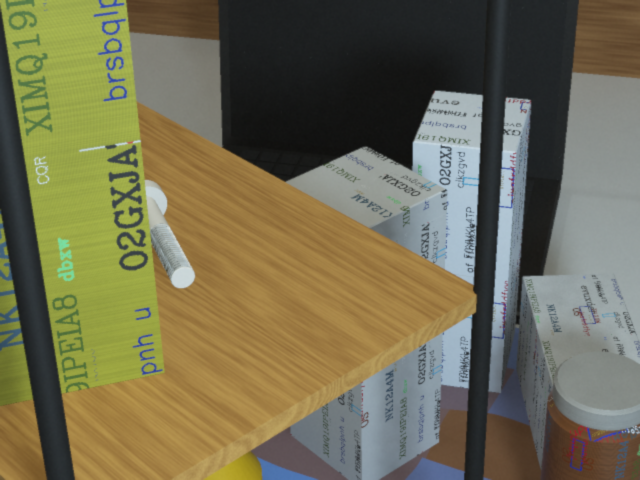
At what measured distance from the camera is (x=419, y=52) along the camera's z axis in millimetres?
1178

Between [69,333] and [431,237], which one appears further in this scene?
[431,237]

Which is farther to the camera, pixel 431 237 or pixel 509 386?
pixel 509 386

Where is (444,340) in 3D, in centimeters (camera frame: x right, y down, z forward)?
(8.7, 7.0, 96.1)

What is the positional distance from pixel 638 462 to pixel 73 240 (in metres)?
0.396

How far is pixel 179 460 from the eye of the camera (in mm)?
557

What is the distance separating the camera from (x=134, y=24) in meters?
1.497

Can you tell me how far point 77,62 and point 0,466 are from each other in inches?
6.57

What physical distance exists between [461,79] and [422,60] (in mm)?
37

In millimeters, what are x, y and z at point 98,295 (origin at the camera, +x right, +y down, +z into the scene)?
(-92, 23, 572)

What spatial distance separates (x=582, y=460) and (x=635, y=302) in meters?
0.296

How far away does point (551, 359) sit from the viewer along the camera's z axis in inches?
34.40

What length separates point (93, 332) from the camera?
581 mm

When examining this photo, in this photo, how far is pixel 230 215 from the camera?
0.713m

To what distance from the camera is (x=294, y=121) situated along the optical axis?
48.66 inches

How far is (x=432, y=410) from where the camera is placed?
0.911m

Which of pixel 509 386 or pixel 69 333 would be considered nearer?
pixel 69 333
